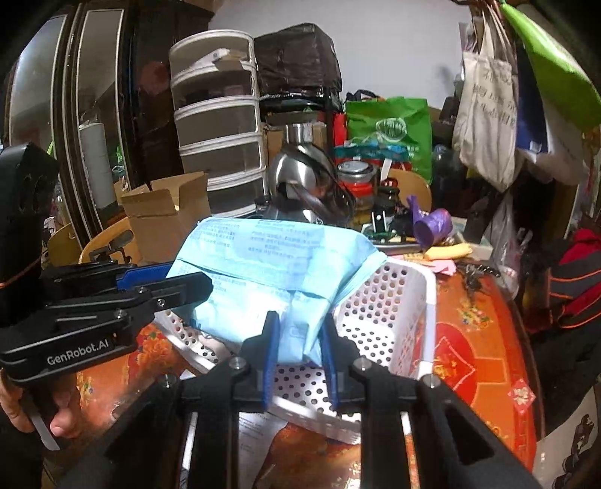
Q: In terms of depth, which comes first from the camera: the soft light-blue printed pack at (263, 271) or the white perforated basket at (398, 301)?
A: soft light-blue printed pack
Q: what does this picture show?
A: a black gripper reaching toward a soft item at a basket on a cluttered table.
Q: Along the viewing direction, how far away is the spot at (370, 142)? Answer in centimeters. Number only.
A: 80.7
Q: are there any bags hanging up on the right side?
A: yes, a few are hanging there
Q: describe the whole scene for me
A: it's a cluttered indoor room with a reddish-orange patterned table, where a light blue pack sits over a white basket in front of a black gripper. behind it are a stack of drawers, an open cardboard box, a shiny metal container and a green bag. more bags hang on the right, and there are dark-framed mirrored or glass panels on the left.
